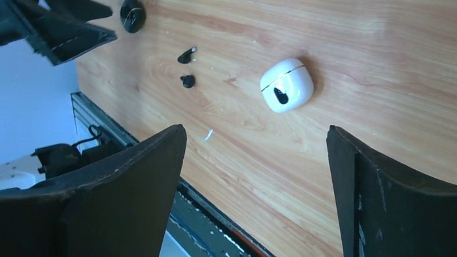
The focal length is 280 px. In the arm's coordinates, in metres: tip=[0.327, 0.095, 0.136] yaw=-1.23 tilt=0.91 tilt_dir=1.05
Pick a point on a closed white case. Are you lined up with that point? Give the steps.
Closed white case: at (287, 85)
Where the gripper would land, going straight down: (350, 92)
Offset right in the image ≈ -0.049 m
Offset up in the image ≈ 0.005 m
Image right, in the arm's axes = (cos(yaw), sin(yaw)) = (cos(-1.23), sin(-1.23)) = (0.334, -0.942)
Image up, in the arm's axes = (-sin(yaw), cos(yaw)) = (0.942, 0.334)
Move = offset right × image right + offset up × image up = -0.049 × (0.334, -0.942) + 0.005 × (0.942, 0.334) = (-0.012, 0.048) m
Target = tip + move = (0.327, 0.095) + (-0.012, 0.048) = (0.315, 0.143) m
Distance to move = √((-0.012)² + 0.048²) = 0.049 m
Lined up (within 0.02 m)? 0.049 ≥ 0.02, so no
